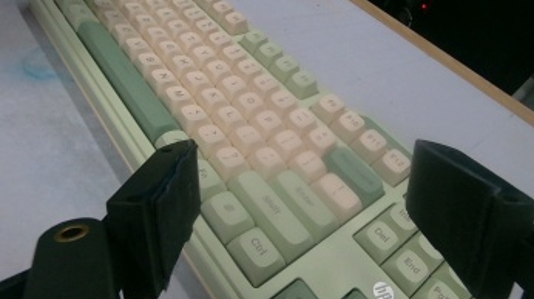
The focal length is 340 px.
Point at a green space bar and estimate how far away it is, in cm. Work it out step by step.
Location: (148, 111)
Edges: (114, 87), (137, 71)
Size in the image = sqrt((137 - 114)^2 + (87 - 71)^2) = 28 px
True size: about 1.7 cm
Distance = focal length * true size / size in the image = 340 * 1.7 / 28 = 20.6 cm
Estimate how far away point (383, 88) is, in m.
0.34
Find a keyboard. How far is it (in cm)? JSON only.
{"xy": [317, 264], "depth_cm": 15.6}
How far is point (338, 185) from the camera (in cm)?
18.2
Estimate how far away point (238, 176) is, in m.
0.17
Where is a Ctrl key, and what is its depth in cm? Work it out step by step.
Location: (253, 251)
Edges: (240, 234), (270, 275)
Size in the image = sqrt((270 - 240)^2 + (275 - 234)^2) = 51 px
True size: about 2.2 cm
Distance = focal length * true size / size in the image = 340 * 2.2 / 51 = 14.7 cm
